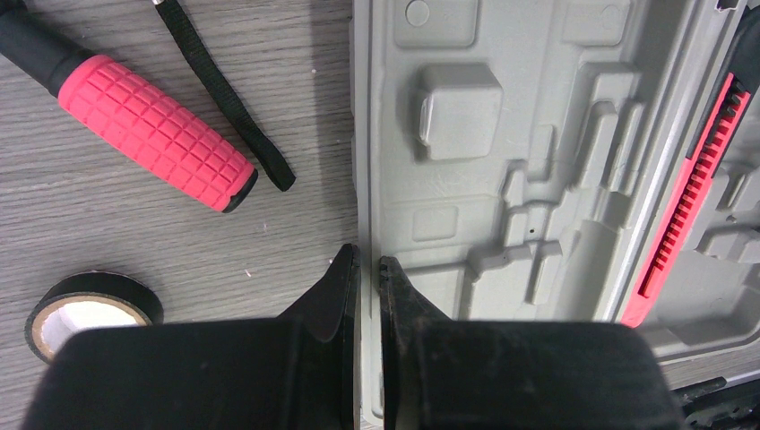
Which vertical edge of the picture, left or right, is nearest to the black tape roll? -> Left.
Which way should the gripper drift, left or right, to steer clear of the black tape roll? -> Right.
